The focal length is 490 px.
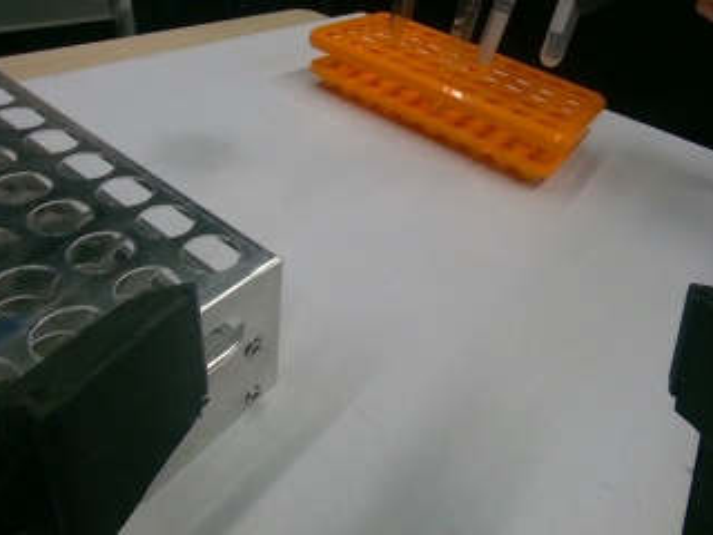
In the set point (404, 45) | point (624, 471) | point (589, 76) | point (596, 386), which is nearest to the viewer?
point (624, 471)

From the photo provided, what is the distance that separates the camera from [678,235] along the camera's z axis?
0.349m

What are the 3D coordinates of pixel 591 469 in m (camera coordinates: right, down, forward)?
(0.103, 0.088, 0.204)

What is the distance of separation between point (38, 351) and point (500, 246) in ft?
0.836

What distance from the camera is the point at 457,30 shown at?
43.5 centimetres

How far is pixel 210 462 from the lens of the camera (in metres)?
0.188

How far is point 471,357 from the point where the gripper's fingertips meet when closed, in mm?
141

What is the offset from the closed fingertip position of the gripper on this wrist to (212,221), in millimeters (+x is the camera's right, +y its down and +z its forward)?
(-70, -24, 67)

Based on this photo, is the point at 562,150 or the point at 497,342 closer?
the point at 497,342

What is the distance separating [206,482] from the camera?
183 mm

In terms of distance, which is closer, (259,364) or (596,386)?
(259,364)

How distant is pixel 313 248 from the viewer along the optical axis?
0.286 metres

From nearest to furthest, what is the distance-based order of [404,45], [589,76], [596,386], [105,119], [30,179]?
[30,179] < [596,386] < [105,119] < [404,45] < [589,76]

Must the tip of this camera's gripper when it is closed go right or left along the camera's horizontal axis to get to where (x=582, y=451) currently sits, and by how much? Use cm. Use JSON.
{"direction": "right", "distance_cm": 8.4}

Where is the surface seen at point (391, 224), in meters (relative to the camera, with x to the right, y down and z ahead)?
(0.023, -0.028, 0.313)

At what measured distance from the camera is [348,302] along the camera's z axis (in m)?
0.258

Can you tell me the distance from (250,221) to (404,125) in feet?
0.608

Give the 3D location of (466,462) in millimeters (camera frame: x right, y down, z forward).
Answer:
(47, 82, 200)

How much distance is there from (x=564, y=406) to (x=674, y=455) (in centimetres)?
5.3

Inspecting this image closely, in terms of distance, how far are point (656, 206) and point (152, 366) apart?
41.3 centimetres

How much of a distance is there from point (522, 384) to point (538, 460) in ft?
0.127

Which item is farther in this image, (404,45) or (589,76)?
(589,76)

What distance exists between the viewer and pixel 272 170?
34.0 centimetres

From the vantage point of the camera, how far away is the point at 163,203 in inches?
7.18

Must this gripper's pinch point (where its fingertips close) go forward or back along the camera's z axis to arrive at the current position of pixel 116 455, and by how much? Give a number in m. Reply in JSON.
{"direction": "back", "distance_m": 0.045}

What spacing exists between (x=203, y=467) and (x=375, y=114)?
32.7cm

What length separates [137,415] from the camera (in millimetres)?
71
